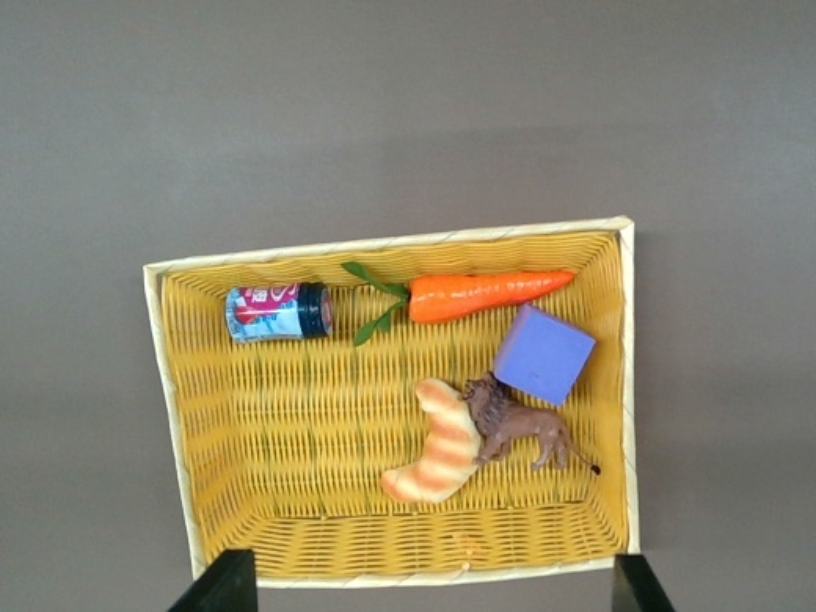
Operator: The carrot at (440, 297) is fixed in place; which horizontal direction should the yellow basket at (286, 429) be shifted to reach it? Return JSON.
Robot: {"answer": "right"}
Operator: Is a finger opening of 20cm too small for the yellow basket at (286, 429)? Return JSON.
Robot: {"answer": true}
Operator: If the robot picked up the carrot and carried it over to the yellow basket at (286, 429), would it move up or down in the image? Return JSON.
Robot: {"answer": "down"}
